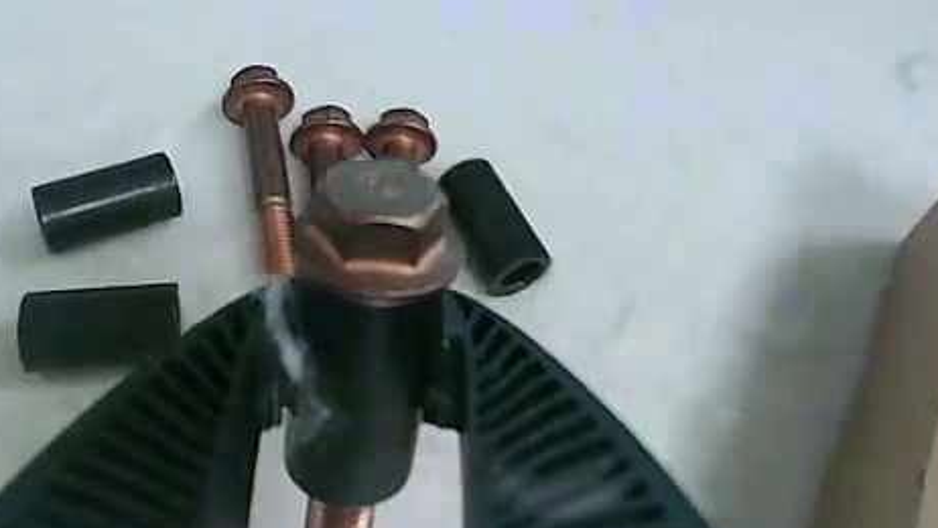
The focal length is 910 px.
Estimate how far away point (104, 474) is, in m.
0.092
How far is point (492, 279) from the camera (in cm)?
23.7
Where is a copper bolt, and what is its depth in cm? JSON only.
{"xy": [405, 139], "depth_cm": 26.4}
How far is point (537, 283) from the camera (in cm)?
24.4
